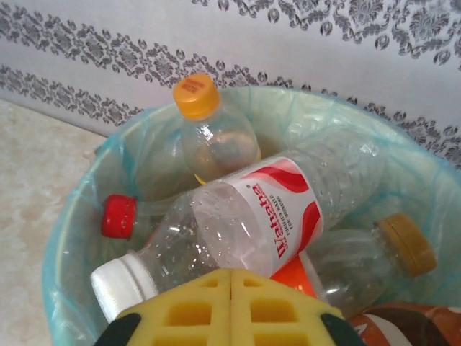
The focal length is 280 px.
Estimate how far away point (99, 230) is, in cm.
18.0
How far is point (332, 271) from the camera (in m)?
0.178
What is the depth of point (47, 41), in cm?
46.3
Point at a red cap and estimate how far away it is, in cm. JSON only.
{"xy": [118, 215], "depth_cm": 18.5}
